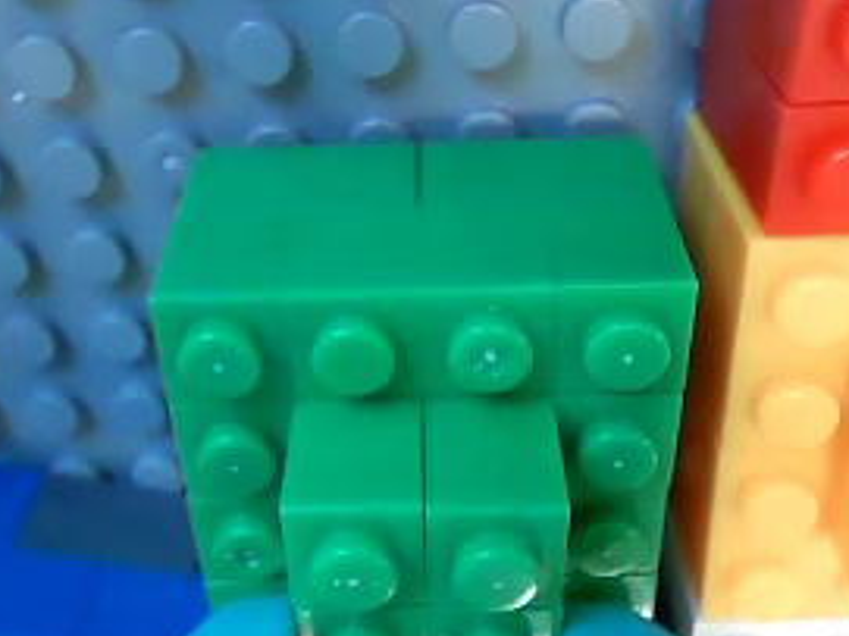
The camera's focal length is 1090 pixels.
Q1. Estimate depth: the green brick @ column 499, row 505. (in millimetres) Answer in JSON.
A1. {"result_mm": 60}

